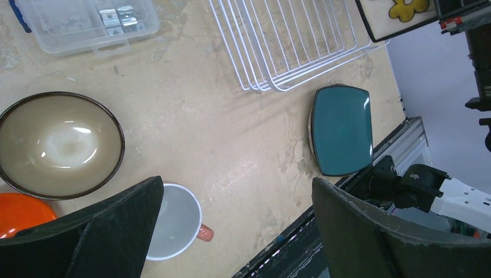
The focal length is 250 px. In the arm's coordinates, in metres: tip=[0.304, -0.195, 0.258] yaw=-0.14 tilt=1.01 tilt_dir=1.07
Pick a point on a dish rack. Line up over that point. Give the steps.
Dish rack: at (292, 39)
Where the gripper would land: (159, 167)
Error right in the image ≈ 0.241 m
Error up in the image ≈ 0.250 m
Image right, in the arm's axes = (cos(yaw), sin(yaw)) = (cos(-0.14), sin(-0.14)) = (0.990, -0.140)
Image up, in the arm's axes = (-sin(yaw), cos(yaw)) = (0.140, 0.990)
Move = error right × image right + error up × image up = 0.241 × (0.990, -0.140) + 0.250 × (0.140, 0.990) = (0.274, 0.214) m
Target = tip + move = (0.304, -0.195) + (0.274, 0.214) = (0.578, 0.019) m
Distance to move = √(0.274² + 0.214²) = 0.348 m
Lined up to begin with (within 0.02 m)? 0.348 ≥ 0.02, so no
